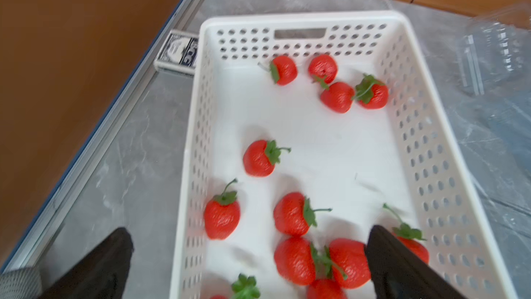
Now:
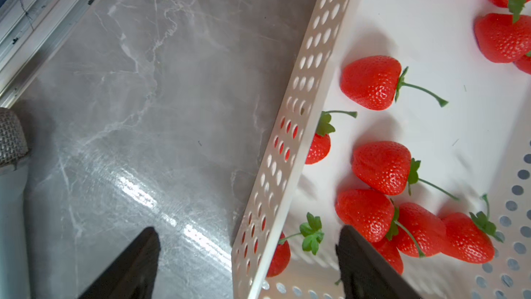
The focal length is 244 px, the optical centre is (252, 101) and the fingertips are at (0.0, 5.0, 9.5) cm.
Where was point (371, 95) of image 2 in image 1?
[256, 167]
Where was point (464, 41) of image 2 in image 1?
[319, 110]
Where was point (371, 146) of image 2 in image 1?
[279, 203]
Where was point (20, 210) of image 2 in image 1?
out of view
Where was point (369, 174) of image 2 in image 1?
[282, 224]
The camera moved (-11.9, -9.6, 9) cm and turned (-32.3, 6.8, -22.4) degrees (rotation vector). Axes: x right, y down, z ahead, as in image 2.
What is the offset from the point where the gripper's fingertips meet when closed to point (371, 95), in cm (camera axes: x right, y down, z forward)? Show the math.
In image 1: (256, 167)
Lens distortion: small
Corrected for the turn = (256, 167) rotated by (32.3, -6.8, 22.4) degrees = (228, 20)
Disparity in x = 228 - 371 = -143 px
Pixels from centre = 228 - 252 = -24 px
Depth = (focal length * move right - pixels from centre * move ahead) / disparity = (244 * (-11.9) - (-24) * 9) / (-143) = (-2903.6 - (-216)) / (-143) = -2687.6 / (-143) = 18.8 cm
Right of the camera = (x - centre x) * depth / focal length = (371 - 252) * 18.8 / 244 = 9.2 cm
Down from the camera = (y - centre y) * depth / focal length = (95 - 101) * 18.8 / 244 = -0.5 cm
From the fingertips = (right, down, depth) - fingertips = (9.2, -0.5, 18.8) - (0.0, 5.0, 9.5) = (9.2, -5.5, 9.3) cm
Is that point where the fingertips would close? no
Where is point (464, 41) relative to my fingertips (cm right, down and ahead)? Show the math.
In image 1: (319, 110)
Lens distortion: small
Corrected for the turn = (319, 110) rotated by (32.3, -6.8, 22.4) degrees = (314, -11)
Disparity in x = 314 - 464 = -150 px
Pixels from centre = 314 - 252 = 62 px
Depth = (focal length * move right - pixels from centre * move ahead) / disparity = (244 * (-11.9) - 62 * 9) / (-150) = (-2903.6 - 558) / (-150) = -3461.6 / (-150) = 23.1 cm
Right of the camera ≈ 20.2 cm
Down from the camera ≈ -5.4 cm
From the fingertips = (right, down, depth) - fingertips = (20.2, -5.4, 23.1) - (0.0, 5.0, 9.5) = (20.2, -10.4, 13.6) cm
Is that point where the fingertips would close? no
